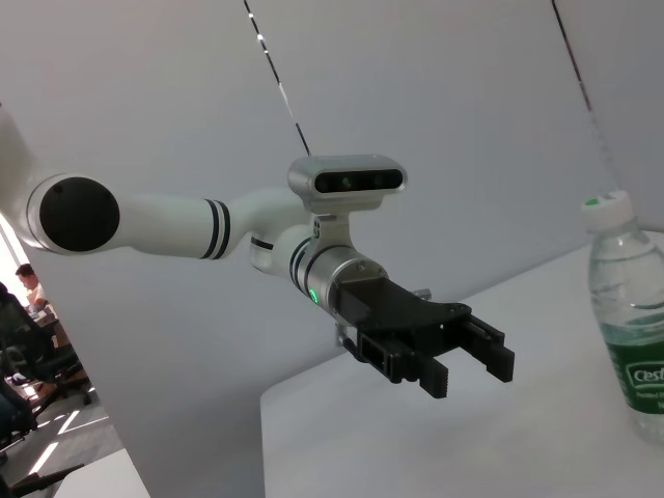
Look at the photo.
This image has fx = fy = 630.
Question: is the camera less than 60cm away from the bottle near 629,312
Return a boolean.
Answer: true

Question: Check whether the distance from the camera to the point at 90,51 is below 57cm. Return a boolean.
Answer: false

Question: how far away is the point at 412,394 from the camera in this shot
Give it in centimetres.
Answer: 68.8cm

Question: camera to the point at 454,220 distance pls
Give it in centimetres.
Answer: 92.2cm

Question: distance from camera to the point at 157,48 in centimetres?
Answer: 82.9cm

